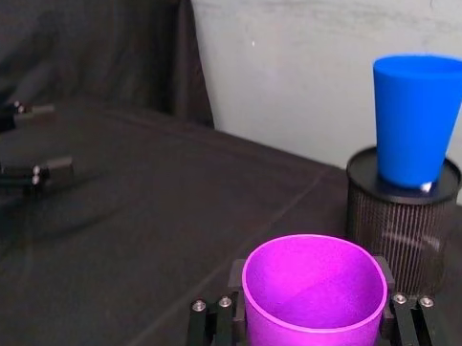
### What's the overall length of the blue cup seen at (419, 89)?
9.5 cm

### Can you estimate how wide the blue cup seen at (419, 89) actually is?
5.0 cm

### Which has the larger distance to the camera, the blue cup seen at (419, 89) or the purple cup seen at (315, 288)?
the blue cup

